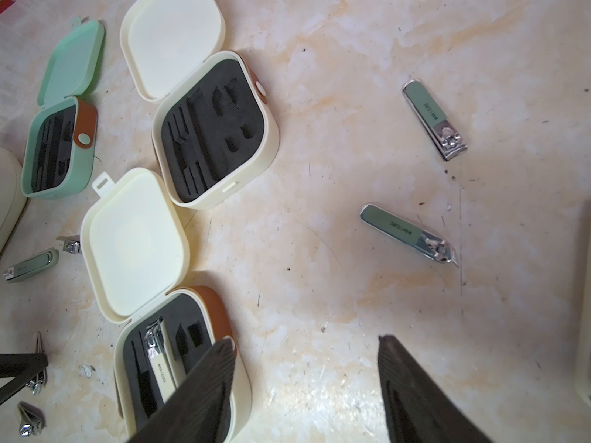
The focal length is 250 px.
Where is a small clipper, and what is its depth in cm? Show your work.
Position in the image: (446, 139)
Edges: (410, 80), (457, 155)
Size in pixels = √((457 − 410)² + (155 − 80)²) = 89 px
Real size ≈ 5.8 cm
Depth = focal length × real size ÷ size in pixels = 250 × 5.8 ÷ 89 = 16.3 cm
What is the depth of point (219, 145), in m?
0.21
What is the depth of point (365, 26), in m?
0.19
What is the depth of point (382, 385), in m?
0.09
